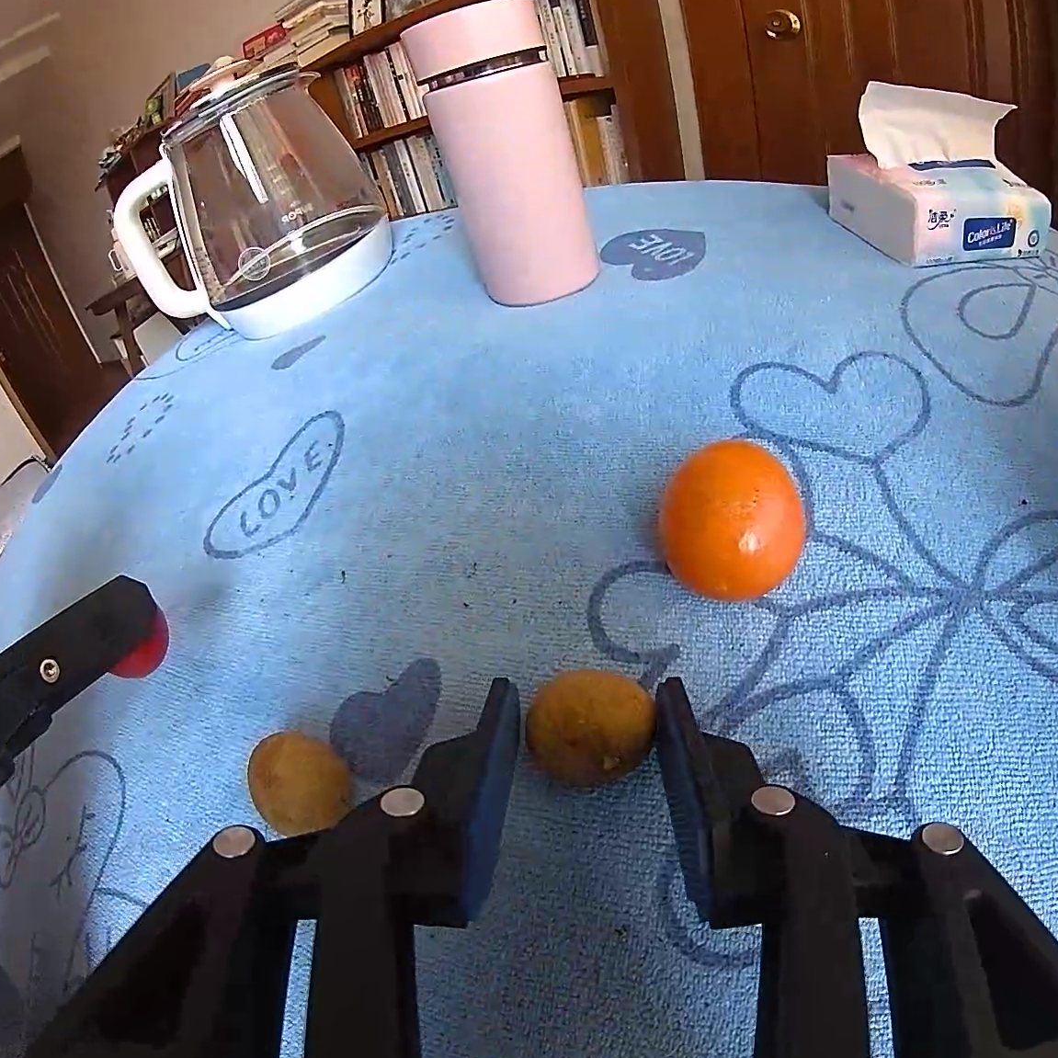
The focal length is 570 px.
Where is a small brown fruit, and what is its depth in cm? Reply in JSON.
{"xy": [591, 727], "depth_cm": 10.9}
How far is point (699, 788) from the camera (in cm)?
8.2
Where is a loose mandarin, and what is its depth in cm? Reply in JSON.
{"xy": [732, 518], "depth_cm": 12.5}
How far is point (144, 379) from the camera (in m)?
0.336
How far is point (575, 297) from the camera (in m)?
0.266
